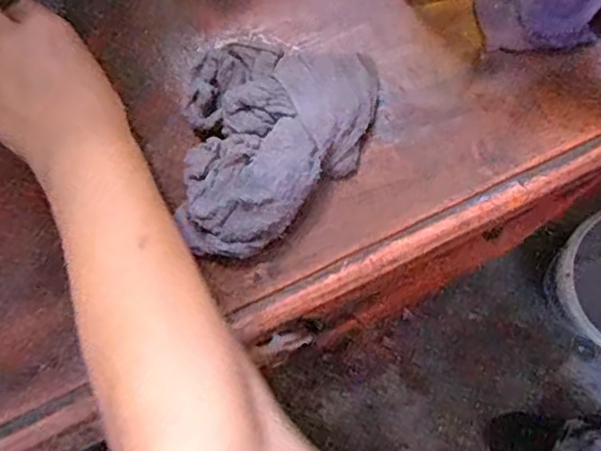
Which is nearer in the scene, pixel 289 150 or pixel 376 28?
pixel 289 150

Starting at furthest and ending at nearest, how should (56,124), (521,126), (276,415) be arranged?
(521,126), (56,124), (276,415)

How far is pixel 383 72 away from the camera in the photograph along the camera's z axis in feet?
1.431

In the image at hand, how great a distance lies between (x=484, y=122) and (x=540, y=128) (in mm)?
39

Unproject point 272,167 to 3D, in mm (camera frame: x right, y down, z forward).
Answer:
(-16, -38, 398)

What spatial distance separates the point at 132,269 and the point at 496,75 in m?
0.275

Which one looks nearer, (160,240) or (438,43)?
(160,240)

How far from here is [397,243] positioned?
0.423 meters

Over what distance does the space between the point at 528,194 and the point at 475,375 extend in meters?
0.939

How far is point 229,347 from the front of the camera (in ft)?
1.089

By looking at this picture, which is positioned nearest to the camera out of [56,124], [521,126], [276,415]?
[276,415]

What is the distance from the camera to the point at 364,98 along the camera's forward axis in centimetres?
41.9

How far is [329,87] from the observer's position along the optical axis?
0.413 metres

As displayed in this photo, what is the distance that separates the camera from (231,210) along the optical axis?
1.314ft

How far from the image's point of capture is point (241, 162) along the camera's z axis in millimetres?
405

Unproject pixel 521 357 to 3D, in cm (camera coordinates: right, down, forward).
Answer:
(44.4, 25.9, 125.8)

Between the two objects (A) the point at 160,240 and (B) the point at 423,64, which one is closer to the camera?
(A) the point at 160,240

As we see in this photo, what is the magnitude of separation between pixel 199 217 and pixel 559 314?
1024 mm

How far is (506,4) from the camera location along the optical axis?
42.3 centimetres

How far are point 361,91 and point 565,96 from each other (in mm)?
145

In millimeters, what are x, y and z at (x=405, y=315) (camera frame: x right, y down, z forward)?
(217, 177, 1290)

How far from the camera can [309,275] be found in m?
0.424

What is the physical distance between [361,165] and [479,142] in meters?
0.084
